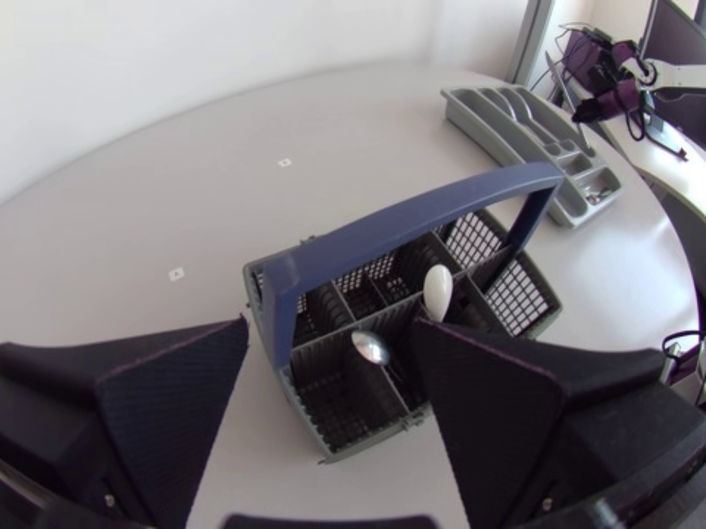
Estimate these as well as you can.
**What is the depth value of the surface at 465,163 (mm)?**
526 mm

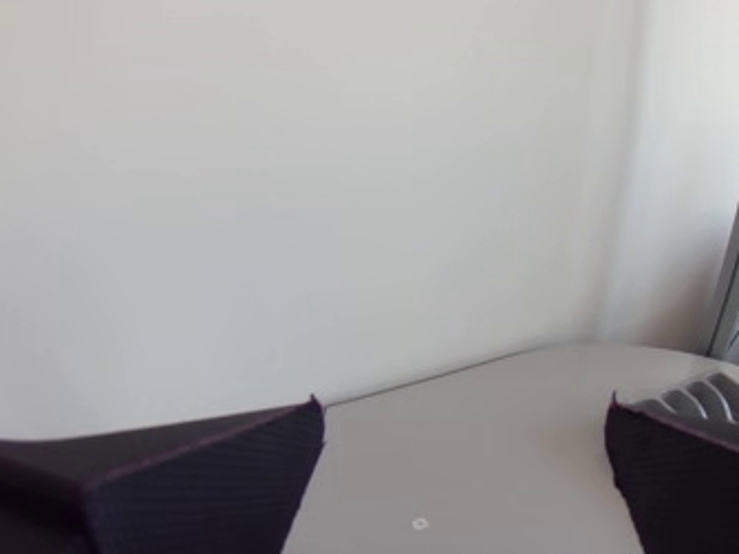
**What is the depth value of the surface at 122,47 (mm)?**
481 mm

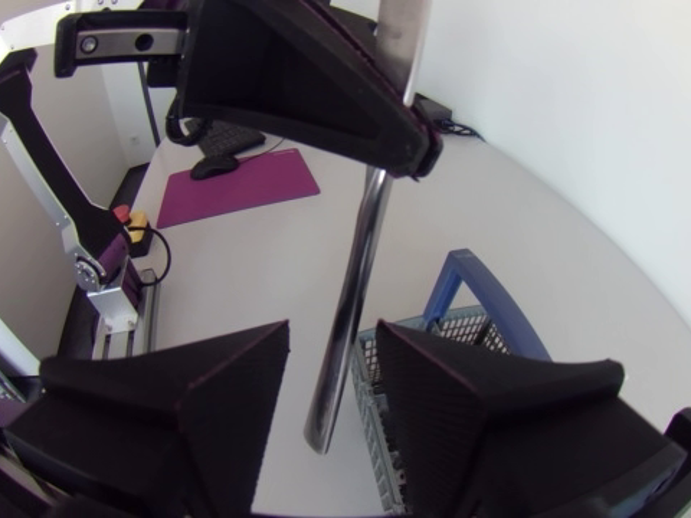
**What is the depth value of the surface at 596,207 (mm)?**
586 mm

